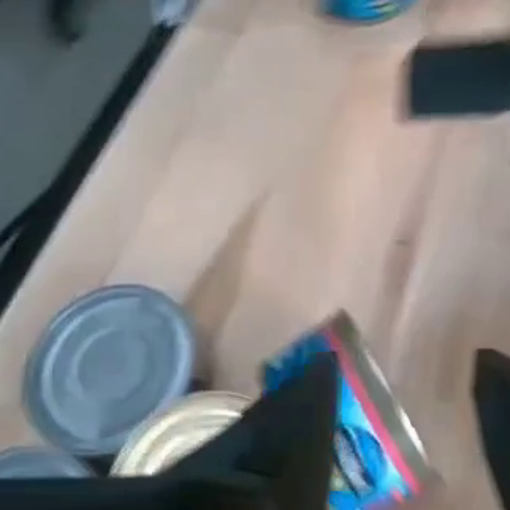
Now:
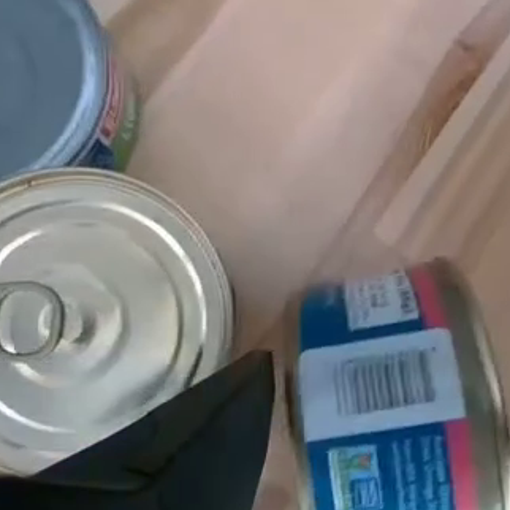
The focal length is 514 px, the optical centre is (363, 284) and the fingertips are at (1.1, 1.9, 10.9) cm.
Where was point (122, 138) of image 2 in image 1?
[205, 372]
